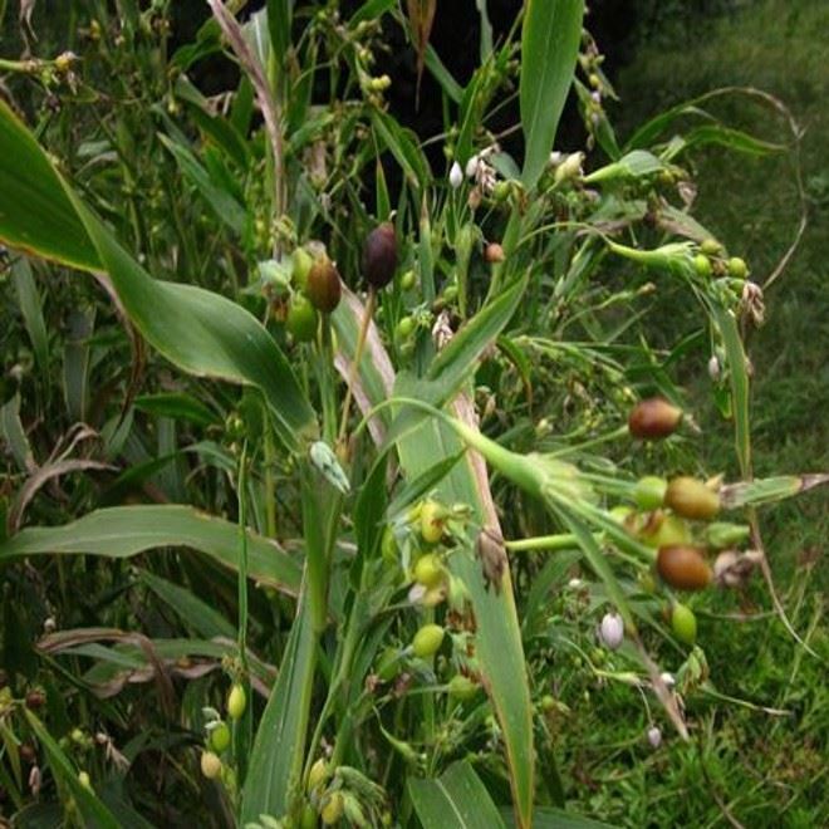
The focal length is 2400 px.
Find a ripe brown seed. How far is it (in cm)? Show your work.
Location: (379, 255)
Endpoints: (376, 289), (384, 221)
Apparent size = √((384 - 376)² + (289 - 221)²) = 68 px
Actual size ≈ 1.2 cm
Depth = focal length · actual size / apparent size = 2400 · 1.2 / 68 = 42.4 cm
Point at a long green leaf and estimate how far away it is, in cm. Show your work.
Location: (487, 607)
Endpoints: (405, 388), (529, 822)
Apparent size = √((529 - 405)² + (822 - 388)²) = 451 px
Actual size ≈ 7.4 cm
Depth = focal length · actual size / apparent size = 2400 · 7.4 / 451 = 39.4 cm
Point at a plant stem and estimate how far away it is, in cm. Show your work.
Location: (356, 362)
Endpoints: (338, 445), (372, 287)
Apparent size = √((372 - 338)² + (445 - 287)²) = 162 px
Actual size ≈ 2.7 cm
Depth = focal length · actual size / apparent size = 2400 · 2.7 / 162 = 40.0 cm
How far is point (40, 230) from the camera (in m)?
0.378
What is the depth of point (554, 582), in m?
0.550
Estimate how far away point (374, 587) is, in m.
0.422
